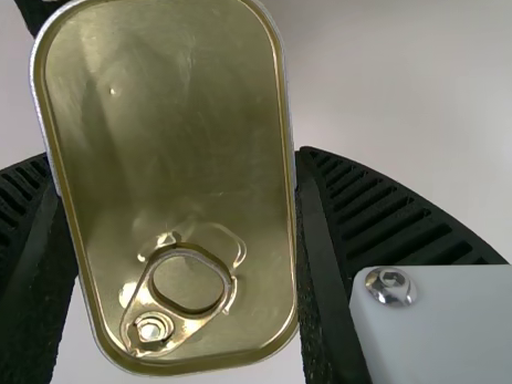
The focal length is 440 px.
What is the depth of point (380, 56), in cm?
27.5
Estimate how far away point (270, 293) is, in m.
0.11
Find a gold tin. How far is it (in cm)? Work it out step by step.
Location: (159, 85)
Edges: (59, 193), (292, 164)
Size in the image = √((292 − 59)² + (193 − 164)²) = 235 px
True size ≈ 5.4 cm
Depth = focal length × true size ÷ size in the image = 440 × 5.4 ÷ 235 = 10.1 cm
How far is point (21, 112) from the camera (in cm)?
26.1
